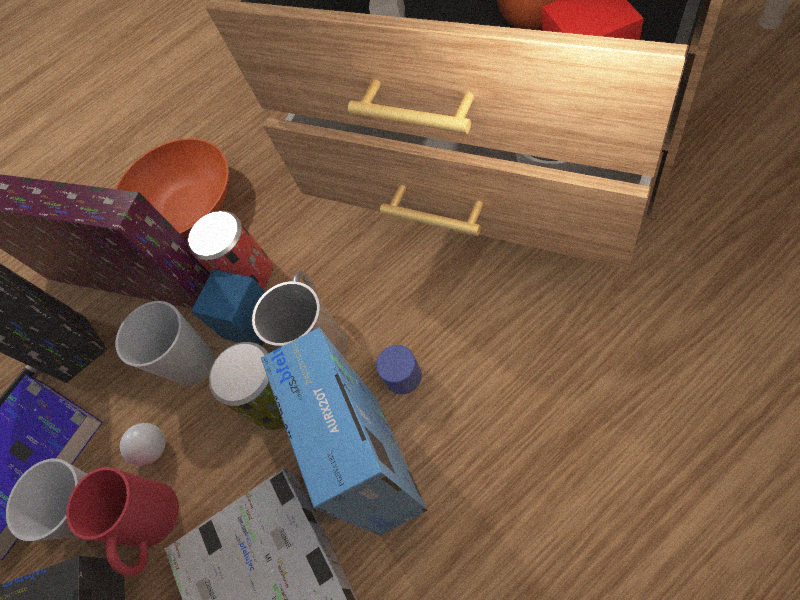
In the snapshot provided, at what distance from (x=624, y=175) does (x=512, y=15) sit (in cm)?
20.3

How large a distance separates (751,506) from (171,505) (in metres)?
0.624

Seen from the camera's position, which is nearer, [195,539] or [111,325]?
[195,539]

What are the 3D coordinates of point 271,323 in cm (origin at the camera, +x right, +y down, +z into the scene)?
(-15.6, 2.8, 69.9)

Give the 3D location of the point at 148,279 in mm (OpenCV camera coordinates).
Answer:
(-330, -27, 758)

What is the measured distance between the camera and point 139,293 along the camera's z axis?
82.9 centimetres

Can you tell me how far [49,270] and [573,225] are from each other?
75.4cm

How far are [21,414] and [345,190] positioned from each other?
0.530m

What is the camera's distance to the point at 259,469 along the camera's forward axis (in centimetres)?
69.2

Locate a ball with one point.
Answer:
[142,444]

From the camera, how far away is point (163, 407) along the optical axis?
75.8cm

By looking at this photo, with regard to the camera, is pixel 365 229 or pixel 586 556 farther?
pixel 365 229

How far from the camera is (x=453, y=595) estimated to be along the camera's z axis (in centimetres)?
58.7

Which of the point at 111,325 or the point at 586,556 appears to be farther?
the point at 111,325

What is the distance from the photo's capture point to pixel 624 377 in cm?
65.0

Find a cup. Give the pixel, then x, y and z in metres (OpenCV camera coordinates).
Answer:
(42, 501), at (-0.421, 0.237, 0.681)

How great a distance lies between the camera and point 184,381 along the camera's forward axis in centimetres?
74.5

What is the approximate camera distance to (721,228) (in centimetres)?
70.8

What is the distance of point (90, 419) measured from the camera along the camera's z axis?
749 millimetres
